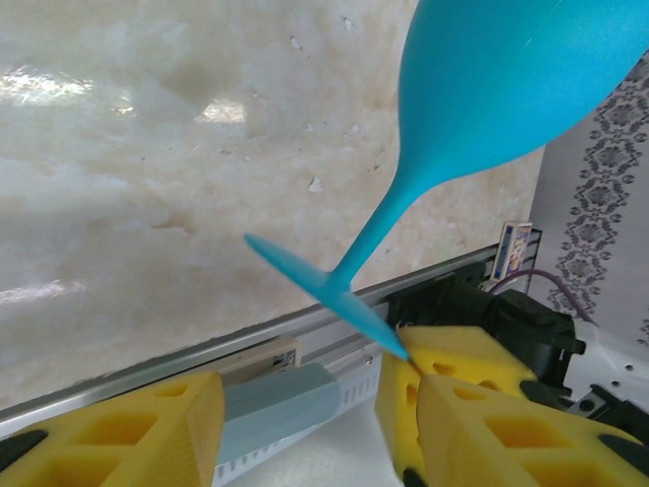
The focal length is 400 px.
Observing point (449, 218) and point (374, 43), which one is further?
point (449, 218)

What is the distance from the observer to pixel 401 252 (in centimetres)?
40.4

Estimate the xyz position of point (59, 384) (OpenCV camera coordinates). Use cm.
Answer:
(-14.0, 7.5, 21.4)

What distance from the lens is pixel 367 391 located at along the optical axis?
0.43 m

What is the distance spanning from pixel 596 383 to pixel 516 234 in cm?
25.8

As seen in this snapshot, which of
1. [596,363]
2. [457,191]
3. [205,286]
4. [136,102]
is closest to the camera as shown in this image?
[136,102]

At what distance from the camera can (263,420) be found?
24.8 centimetres

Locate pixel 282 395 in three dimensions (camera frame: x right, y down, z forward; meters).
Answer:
(-0.023, 0.096, 0.259)

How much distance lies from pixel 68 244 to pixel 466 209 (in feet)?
1.36

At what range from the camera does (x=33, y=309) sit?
197mm

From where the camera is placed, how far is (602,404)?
332 mm

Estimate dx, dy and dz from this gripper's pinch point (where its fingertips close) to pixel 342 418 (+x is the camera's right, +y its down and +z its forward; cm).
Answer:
(2.5, 14.6, 32.4)

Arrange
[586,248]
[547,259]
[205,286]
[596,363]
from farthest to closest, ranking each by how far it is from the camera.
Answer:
[547,259] > [586,248] > [596,363] > [205,286]

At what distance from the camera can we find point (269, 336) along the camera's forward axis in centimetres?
31.2

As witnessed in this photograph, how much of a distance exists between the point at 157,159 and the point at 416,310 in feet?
1.04

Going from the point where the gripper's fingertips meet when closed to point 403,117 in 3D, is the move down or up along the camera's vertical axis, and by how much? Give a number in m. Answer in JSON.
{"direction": "up", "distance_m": 0.081}

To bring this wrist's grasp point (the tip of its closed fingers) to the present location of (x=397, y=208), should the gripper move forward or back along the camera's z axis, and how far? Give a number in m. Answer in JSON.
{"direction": "forward", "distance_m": 0.050}

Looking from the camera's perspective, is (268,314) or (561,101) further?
(268,314)

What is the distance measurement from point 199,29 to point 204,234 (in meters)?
0.12

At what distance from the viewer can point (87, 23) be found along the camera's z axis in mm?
181

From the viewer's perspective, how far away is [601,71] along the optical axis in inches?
4.66

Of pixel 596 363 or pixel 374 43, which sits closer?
pixel 374 43

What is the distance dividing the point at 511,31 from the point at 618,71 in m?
0.04

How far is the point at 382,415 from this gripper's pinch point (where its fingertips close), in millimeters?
52

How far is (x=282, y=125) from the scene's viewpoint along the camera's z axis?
267mm

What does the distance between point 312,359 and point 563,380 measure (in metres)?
0.23

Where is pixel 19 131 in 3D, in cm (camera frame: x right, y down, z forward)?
(-13.2, -5.1, 17.4)
